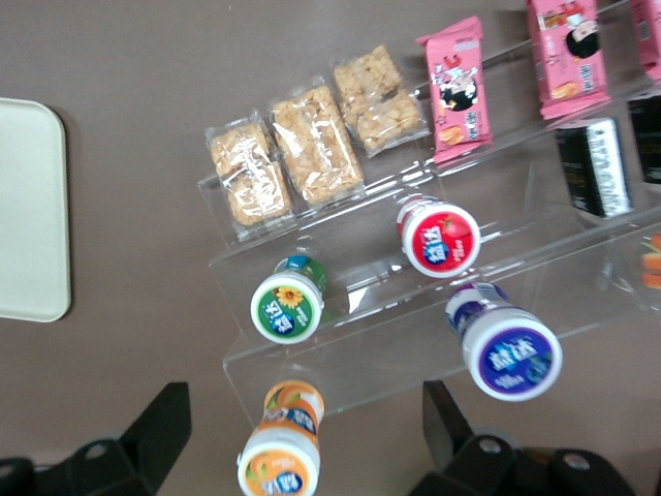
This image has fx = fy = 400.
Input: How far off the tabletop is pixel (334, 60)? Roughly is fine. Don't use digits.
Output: Zero centimetres
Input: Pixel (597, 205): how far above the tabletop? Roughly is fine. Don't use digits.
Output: Fourteen centimetres
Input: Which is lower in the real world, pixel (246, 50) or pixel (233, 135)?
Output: Pixel (246, 50)
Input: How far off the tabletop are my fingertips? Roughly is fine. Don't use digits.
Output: Thirty-two centimetres
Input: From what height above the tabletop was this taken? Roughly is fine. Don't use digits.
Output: Forty-six centimetres
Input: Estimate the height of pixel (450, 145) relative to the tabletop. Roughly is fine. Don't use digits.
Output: Six centimetres
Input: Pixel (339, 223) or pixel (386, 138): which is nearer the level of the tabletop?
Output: Pixel (339, 223)
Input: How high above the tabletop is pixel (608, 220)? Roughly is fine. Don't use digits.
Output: Fourteen centimetres
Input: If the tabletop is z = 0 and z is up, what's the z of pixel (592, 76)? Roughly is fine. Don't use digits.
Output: Seven centimetres
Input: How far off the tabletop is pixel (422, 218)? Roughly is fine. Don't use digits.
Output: Seventeen centimetres
